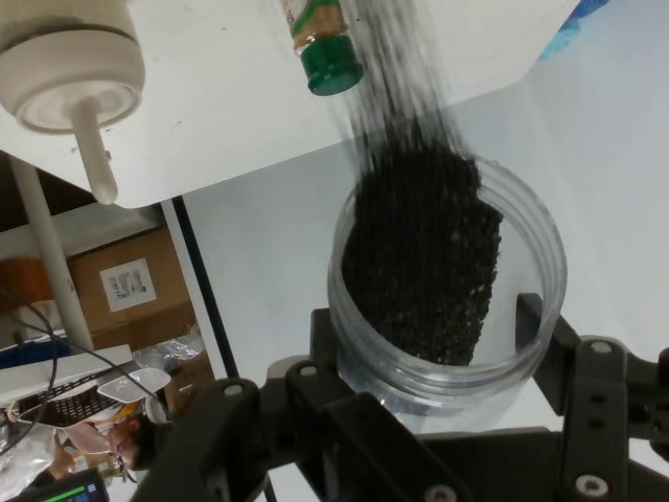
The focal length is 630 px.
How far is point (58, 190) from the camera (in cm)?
139.8
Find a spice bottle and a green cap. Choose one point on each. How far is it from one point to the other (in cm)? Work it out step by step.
Spice bottle: at (319, 28), depth ≈ 38.3 cm
Green cap: at (330, 63), depth ≈ 37.9 cm
Offset in the image plane ≈ 2.3 cm
Depth offset = 38.3 - 37.9 = 0.4 cm
Total distance = √(offset in the image plane² + depth offset²) = √(2.3² + 0.4²) = 2.3 cm
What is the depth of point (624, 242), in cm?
103.8
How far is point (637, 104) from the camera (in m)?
0.978
